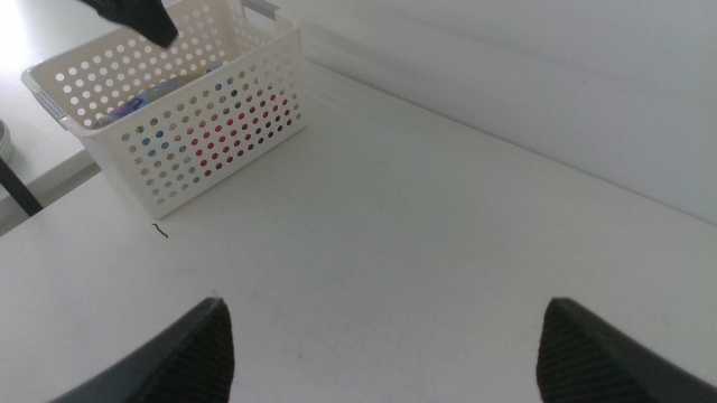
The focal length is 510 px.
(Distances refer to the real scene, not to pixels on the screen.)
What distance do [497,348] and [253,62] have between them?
1.240ft

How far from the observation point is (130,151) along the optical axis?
0.484 meters

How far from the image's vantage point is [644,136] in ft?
1.634

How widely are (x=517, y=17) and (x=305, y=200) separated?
29.6 cm

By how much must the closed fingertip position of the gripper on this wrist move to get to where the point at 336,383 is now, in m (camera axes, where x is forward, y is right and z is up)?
(0.316, -0.025, -0.125)

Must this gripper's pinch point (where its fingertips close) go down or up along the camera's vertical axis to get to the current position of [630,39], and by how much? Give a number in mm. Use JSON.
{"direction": "up", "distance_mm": 173}

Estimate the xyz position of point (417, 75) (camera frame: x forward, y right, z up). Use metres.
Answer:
(0.666, 0.077, 0.164)

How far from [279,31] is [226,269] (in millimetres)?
285

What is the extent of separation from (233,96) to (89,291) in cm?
25.0

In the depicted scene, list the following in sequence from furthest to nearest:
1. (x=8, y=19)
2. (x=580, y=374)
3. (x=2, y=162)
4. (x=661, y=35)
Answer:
(x=8, y=19) → (x=2, y=162) → (x=661, y=35) → (x=580, y=374)

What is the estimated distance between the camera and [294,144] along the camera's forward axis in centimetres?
64.9

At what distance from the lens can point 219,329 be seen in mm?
107

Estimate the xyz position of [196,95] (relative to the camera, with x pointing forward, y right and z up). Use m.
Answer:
(0.510, -0.162, 0.105)

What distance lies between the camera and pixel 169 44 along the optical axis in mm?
474

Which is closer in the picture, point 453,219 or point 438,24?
point 453,219

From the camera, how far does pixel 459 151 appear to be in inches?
24.37

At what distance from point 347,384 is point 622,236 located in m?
0.313

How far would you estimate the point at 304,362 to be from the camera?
1.477 ft

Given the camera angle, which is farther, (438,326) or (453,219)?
(453,219)

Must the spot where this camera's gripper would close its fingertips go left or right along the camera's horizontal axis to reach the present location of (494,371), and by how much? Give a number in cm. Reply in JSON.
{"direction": "right", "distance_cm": 10.9}

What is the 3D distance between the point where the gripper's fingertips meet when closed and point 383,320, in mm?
363

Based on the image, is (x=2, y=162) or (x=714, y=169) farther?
(x=2, y=162)

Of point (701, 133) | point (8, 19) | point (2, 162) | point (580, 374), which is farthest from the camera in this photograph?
point (8, 19)

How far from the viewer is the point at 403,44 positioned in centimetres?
64.6

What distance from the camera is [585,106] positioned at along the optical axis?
0.524 metres

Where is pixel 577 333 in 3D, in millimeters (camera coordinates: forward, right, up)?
(99, 43, -26)

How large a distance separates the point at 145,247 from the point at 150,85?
9.04 inches
